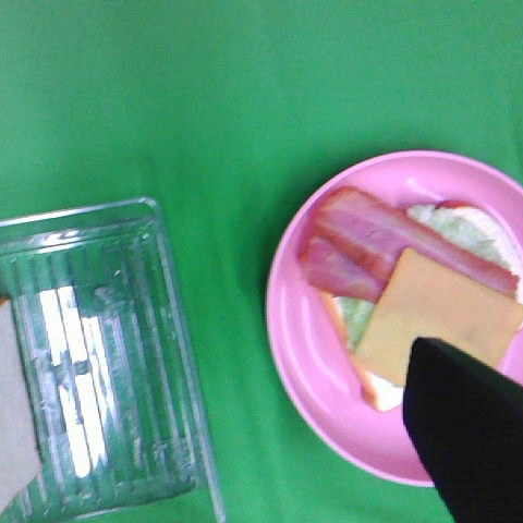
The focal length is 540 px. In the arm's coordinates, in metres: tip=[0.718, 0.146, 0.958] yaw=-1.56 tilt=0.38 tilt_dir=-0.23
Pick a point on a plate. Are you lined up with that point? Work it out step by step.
Plate: pixel (317, 375)
Where the gripper would land: (147, 288)
Gap right in the picture ≈ 0.111 m
Gap up in the picture ≈ -0.055 m
Picture right, in the arm's axes = (cos(yaw), sin(yaw)) = (cos(-1.56), sin(-1.56)) = (0.011, -1.000)
Picture up, in the arm's axes = (-sin(yaw), cos(yaw)) = (1.000, 0.011)
Move = gap right × picture right + gap up × picture up = 0.111 × (0.011, -1.000) + (-0.055) × (1.000, 0.011) = (-0.054, -0.112) m
Goal = tip + move = (0.718, 0.146) + (-0.054, -0.112) = (0.664, 0.034) m
Length of the move = √((-0.054)² + (-0.112)²) = 0.124 m
Lined up (within 0.02 m)? 0.124 ≥ 0.02, so no
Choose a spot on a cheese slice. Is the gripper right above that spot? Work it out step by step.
Cheese slice: pixel (428, 300)
Where the gripper would land: (147, 288)
Gap right in the picture ≈ 0.174 m
Gap up in the picture ≈ -0.003 m
Picture right, in the arm's axes = (cos(yaw), sin(yaw)) = (cos(-1.56), sin(-1.56)) = (0.011, -1.000)
Picture up, in the arm's axes = (-sin(yaw), cos(yaw)) = (1.000, 0.011)
Move = gap right × picture right + gap up × picture up = 0.174 × (0.011, -1.000) + (-0.003) × (1.000, 0.011) = (-0.001, -0.174) m
Goal = tip + move = (0.718, 0.146) + (-0.001, -0.174) = (0.717, -0.028) m
Length of the move = √((-0.001)² + (-0.174)²) = 0.174 m
Lined up (within 0.02 m)? 0.174 ≥ 0.02, so no
